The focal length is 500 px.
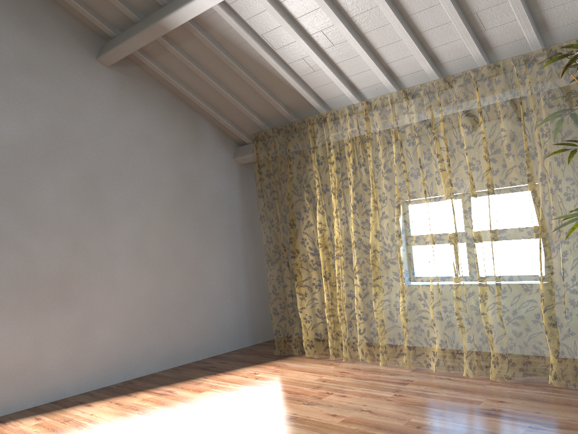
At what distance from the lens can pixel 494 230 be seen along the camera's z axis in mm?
17546

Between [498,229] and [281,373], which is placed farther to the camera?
[498,229]

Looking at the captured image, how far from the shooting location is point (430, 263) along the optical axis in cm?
1256

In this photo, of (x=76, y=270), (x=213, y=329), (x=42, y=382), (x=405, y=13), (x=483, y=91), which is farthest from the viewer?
(x=483, y=91)

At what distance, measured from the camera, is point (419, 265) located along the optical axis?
504 inches

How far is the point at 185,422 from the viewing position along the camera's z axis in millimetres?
3619

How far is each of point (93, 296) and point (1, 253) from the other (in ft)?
3.04

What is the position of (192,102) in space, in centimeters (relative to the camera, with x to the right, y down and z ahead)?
(-114, -134, 589)

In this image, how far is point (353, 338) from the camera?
14.3 metres

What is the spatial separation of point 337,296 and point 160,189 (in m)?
16.3

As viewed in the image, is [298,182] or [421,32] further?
[298,182]

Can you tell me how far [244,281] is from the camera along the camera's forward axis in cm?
633

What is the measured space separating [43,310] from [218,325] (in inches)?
81.0

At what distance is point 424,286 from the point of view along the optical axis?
41.9 feet

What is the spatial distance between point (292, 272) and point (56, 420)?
12531mm

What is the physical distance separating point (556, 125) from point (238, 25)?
2.94 m

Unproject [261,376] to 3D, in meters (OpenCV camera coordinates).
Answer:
(-0.26, 1.51, 4.75)

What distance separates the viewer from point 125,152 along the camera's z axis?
17.2ft

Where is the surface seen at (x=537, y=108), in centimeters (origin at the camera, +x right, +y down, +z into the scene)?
(523, -229, 1056)

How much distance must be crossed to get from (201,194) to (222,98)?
114 cm

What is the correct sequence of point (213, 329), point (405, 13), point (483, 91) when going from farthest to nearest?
point (483, 91) → point (213, 329) → point (405, 13)

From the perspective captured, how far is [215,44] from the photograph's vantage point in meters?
4.80

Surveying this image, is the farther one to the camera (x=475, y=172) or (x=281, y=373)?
(x=475, y=172)
